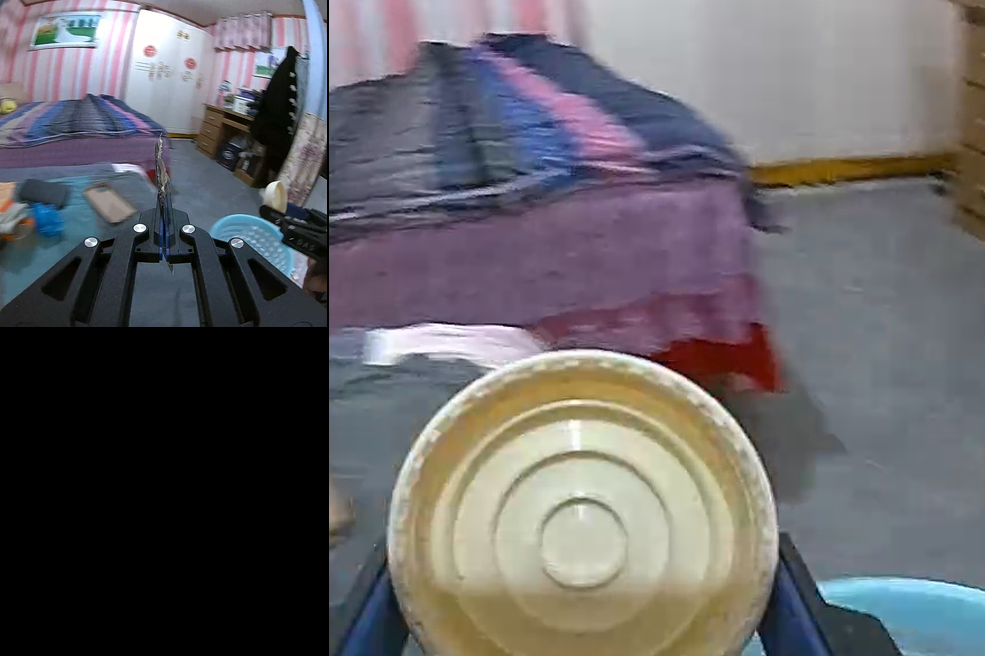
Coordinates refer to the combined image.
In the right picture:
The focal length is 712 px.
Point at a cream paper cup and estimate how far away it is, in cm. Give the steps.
Location: (584, 538)
Opposite edges: (403, 613), (760, 464)
Apparent span = √((760 − 403)² + (613 − 464)²) = 387 px
True span ≈ 6.1 cm
Depth = focal length × true span ÷ apparent span = 712 × 6.1 ÷ 387 = 11.2 cm
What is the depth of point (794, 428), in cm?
120.9
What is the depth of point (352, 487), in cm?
39.4
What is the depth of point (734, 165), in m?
1.00
